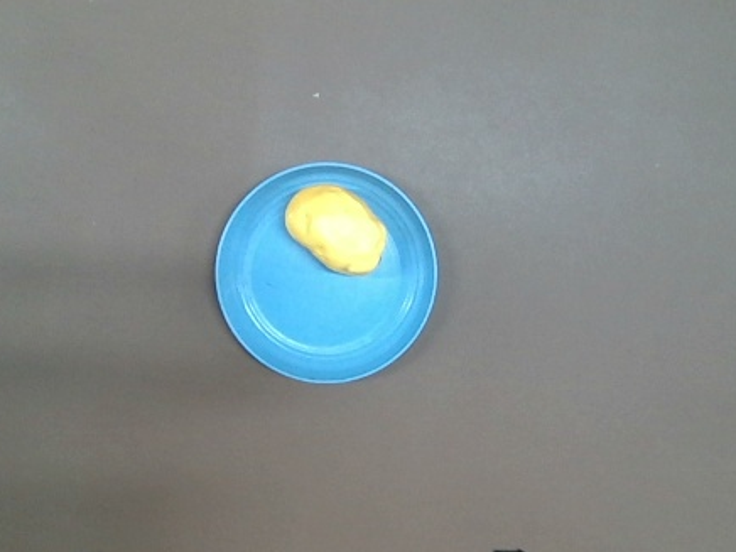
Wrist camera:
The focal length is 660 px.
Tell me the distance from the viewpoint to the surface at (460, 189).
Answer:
Around 23.6 inches.
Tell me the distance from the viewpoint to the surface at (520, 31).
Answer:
Around 23.1 inches.
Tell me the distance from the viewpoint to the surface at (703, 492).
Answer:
Around 25.4 inches.
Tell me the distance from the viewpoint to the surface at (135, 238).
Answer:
Around 23.3 inches.
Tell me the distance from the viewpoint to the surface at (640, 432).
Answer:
Around 25.0 inches.
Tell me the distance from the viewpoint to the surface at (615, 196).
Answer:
Around 23.9 inches.
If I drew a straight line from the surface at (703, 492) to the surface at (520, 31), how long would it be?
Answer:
The distance is about 18.7 inches.
